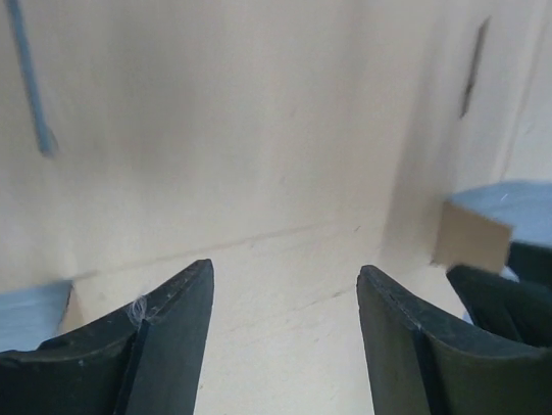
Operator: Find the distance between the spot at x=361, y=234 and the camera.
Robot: 11.4 inches
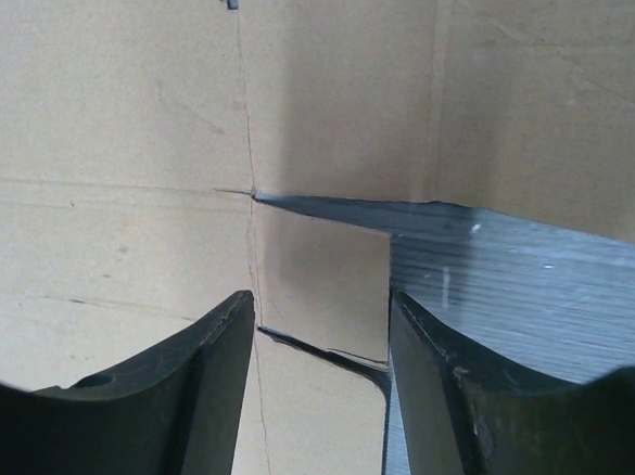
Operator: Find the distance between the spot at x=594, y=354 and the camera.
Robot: 5.6 inches
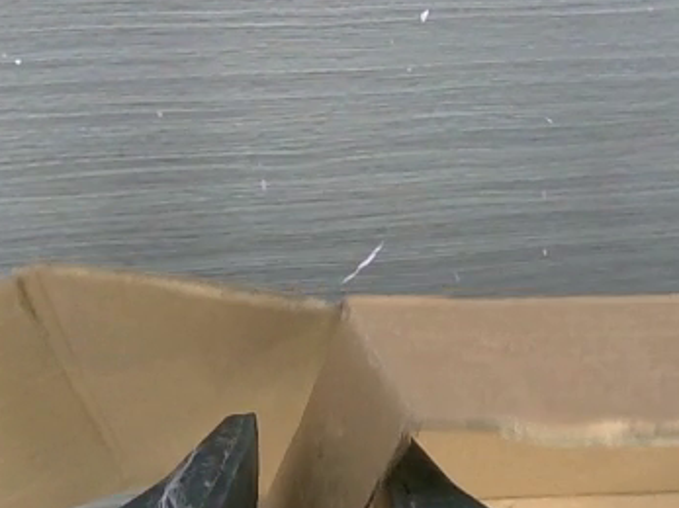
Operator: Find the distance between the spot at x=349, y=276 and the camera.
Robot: 13.2 inches
